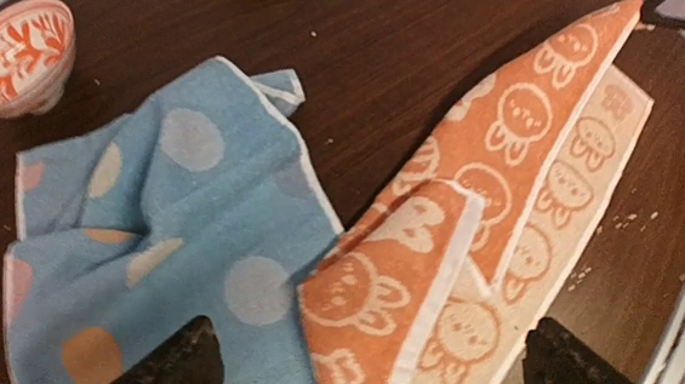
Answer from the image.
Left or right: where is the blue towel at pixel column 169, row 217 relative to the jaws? Left
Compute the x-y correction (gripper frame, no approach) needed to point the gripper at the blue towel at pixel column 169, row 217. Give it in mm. 113mm to the left, 40mm down
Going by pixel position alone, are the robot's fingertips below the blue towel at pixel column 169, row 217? Yes
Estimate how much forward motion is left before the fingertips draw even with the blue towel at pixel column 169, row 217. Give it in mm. About 103mm
